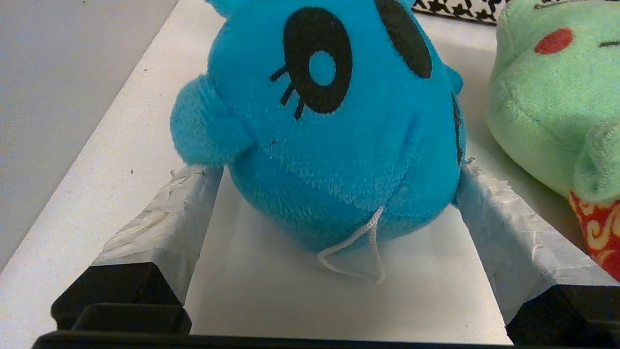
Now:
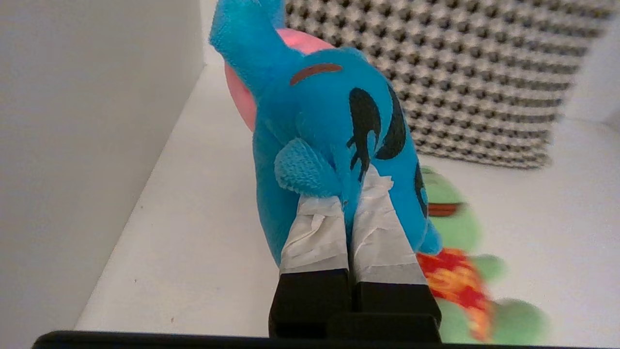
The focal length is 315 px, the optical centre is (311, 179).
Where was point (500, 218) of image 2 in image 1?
out of view
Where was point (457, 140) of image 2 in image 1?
out of view
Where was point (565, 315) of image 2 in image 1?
out of view
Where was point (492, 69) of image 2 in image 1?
out of view
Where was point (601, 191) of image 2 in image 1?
out of view
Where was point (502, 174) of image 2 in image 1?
out of view
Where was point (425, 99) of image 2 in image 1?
out of view
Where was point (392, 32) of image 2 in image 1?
out of view
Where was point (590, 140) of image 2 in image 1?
out of view
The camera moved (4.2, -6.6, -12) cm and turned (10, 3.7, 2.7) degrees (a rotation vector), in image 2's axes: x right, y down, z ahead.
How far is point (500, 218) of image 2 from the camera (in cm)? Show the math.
Match in image 1: out of view, so can't triangulate
Depth ≈ 38.7 cm
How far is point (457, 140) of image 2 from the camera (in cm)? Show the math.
Match in image 1: out of view, so can't triangulate
Depth ≈ 43.9 cm
